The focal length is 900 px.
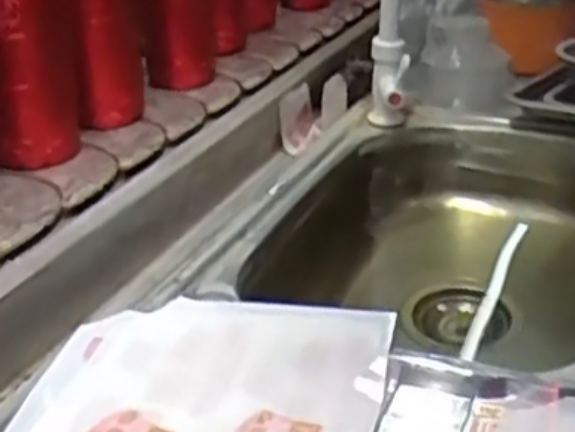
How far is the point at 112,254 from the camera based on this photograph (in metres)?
0.721

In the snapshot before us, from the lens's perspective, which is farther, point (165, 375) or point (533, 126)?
point (533, 126)

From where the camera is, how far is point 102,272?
715mm

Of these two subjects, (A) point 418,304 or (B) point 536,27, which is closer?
(A) point 418,304

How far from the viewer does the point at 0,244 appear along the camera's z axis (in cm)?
68.1

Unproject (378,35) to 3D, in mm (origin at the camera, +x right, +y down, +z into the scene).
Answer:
(92, -184, 899)

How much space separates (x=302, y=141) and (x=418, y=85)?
15.0 centimetres

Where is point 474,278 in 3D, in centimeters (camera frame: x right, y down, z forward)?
(16.2, 5.5, 77.7)

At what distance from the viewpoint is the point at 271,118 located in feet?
3.106

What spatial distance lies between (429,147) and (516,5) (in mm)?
229

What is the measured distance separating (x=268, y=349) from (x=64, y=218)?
234 millimetres

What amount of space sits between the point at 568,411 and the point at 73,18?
54.4cm

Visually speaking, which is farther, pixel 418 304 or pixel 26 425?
pixel 418 304

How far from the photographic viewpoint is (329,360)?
55.8 cm

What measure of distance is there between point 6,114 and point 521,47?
1.985 ft

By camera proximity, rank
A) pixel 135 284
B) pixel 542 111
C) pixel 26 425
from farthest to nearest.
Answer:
pixel 542 111 → pixel 135 284 → pixel 26 425

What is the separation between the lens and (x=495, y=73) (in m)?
0.948

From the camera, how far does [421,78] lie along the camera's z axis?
39.20 inches

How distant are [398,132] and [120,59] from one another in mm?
290

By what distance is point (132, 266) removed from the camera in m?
0.741

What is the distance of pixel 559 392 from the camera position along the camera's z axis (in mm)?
516

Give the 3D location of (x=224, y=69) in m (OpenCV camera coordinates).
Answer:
(-0.071, -0.168, 1.030)

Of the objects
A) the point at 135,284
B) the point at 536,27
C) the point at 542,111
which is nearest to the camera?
the point at 135,284
